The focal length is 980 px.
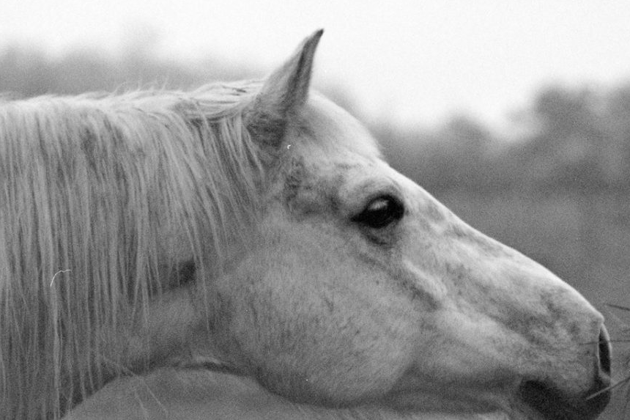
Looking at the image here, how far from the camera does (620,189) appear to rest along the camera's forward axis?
2087cm

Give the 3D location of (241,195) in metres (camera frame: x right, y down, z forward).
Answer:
(-0.16, -0.03, 2.26)

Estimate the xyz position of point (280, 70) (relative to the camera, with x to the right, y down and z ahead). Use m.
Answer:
(-0.08, -0.32, 2.27)

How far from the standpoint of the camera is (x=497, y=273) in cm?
235

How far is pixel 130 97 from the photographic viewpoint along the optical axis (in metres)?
2.41

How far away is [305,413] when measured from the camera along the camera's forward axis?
2585mm

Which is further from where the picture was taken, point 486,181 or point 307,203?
point 486,181

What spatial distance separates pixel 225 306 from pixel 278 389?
247 mm

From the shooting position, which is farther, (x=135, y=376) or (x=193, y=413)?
(x=193, y=413)

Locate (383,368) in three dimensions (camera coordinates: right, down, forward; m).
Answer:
(0.16, 0.37, 2.31)

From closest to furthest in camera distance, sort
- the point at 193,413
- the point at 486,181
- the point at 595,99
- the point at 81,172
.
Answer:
the point at 81,172 → the point at 193,413 → the point at 486,181 → the point at 595,99

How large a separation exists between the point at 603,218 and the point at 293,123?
17527 mm

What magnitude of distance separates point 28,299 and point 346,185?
74cm

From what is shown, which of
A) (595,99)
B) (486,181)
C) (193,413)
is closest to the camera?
(193,413)

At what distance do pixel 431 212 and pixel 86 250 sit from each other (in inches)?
32.1

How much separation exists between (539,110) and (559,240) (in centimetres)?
768

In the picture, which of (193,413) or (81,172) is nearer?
(81,172)

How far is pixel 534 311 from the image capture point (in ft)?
7.59

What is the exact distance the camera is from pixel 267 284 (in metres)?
2.27

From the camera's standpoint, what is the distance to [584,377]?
7.50 ft

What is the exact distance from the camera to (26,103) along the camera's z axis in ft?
7.54

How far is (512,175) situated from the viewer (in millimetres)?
21758

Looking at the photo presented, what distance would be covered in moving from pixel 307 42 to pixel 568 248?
51.7 ft
